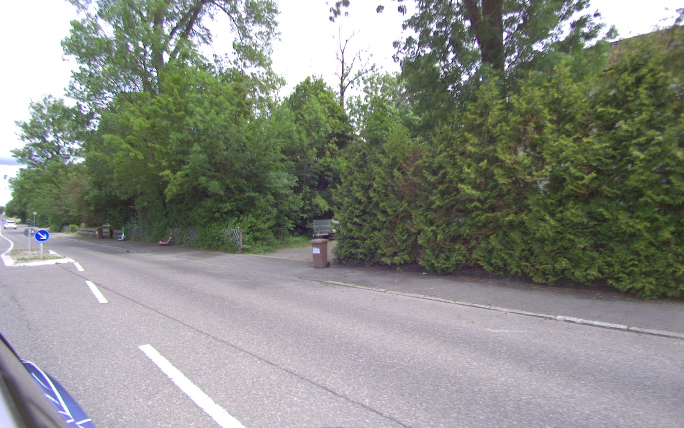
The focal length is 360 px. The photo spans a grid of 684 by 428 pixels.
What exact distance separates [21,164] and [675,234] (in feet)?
204

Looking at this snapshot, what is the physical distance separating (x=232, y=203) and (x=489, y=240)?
40.9ft

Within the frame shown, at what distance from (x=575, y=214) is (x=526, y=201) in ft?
3.76

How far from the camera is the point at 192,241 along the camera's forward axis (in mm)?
19784

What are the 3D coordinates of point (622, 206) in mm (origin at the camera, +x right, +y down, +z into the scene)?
(5523, -117, 6857)

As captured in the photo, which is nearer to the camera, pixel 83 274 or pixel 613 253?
pixel 613 253

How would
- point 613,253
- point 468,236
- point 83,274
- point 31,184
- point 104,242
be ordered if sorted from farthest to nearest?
point 31,184
point 104,242
point 83,274
point 468,236
point 613,253

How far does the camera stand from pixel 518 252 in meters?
8.12

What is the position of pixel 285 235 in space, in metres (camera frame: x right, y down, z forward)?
(-3.23, 1.41, 22.23)

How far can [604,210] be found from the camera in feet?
23.0

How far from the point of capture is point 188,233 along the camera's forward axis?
20.1m

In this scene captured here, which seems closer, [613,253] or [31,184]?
[613,253]

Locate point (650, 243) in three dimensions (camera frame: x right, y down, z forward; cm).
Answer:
(578, 54, 655)

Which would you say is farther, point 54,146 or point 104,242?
point 54,146

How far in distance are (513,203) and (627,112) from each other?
265 centimetres

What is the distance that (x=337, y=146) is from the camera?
27.4 meters

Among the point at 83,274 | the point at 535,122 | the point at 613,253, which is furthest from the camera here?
the point at 83,274

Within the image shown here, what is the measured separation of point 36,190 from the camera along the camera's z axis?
4500 cm

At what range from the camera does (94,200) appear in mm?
26878

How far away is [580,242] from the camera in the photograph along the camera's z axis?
729 centimetres

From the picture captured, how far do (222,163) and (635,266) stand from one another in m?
16.8

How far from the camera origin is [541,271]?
7854mm

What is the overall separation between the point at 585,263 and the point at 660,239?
128 cm
